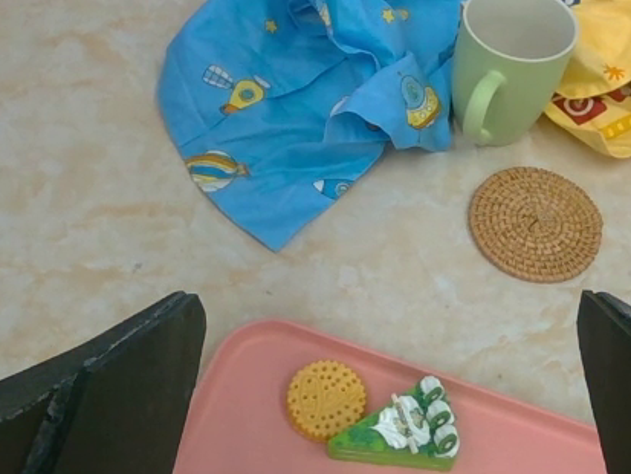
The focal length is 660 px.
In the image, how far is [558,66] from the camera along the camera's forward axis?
430 mm

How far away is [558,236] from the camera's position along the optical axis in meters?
0.46

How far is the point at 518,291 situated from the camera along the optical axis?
442 mm

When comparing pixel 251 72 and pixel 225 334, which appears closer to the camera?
pixel 225 334

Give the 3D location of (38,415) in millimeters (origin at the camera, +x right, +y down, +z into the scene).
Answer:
(-34, 22, 87)

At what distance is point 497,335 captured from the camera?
0.42m

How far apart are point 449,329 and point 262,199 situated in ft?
0.53

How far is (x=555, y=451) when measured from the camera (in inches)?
15.02

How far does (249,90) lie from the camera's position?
0.51 meters

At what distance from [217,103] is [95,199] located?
4.41 inches

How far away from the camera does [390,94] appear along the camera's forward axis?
0.46 m

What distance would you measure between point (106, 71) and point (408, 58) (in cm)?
24.8

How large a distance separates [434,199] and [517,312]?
105 mm

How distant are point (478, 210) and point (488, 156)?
5.7 cm

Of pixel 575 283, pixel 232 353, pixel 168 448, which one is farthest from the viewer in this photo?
pixel 575 283

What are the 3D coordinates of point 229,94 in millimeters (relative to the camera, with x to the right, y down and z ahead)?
(-63, -108, 506)

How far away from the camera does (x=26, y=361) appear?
0.42m

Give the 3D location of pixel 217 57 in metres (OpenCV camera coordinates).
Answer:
(-0.074, -0.138, 0.515)

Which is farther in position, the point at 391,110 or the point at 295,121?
the point at 295,121

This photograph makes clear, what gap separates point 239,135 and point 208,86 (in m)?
0.05

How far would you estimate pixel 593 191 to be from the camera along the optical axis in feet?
1.60

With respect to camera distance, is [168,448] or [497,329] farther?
[497,329]

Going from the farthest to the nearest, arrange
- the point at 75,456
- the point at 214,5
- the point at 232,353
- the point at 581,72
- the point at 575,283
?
the point at 214,5, the point at 581,72, the point at 575,283, the point at 232,353, the point at 75,456
